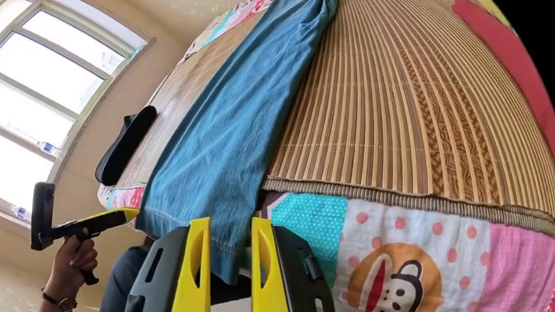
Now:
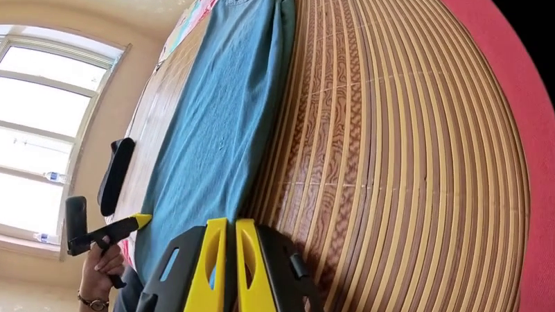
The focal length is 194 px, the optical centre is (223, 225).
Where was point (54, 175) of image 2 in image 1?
[48, 146]
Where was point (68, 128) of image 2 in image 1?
[74, 104]
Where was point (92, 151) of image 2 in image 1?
[95, 129]
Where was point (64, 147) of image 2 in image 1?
[65, 121]
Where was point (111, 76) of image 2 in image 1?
[129, 64]
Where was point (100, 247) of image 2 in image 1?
moved
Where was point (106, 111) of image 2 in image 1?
[118, 94]
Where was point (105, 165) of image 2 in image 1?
[105, 148]
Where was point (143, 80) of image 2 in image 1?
[160, 75]
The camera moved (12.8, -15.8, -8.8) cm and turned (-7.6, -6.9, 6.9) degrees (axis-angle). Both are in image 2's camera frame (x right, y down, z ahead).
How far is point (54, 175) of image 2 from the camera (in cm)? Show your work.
Match in image 1: (48, 146)
Lens distortion: too large to triangulate
Depth by eye: about 114.3 cm
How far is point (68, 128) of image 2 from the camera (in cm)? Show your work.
Match in image 1: (74, 104)
Lens distortion: too large to triangulate
Depth by eye: about 119.8 cm
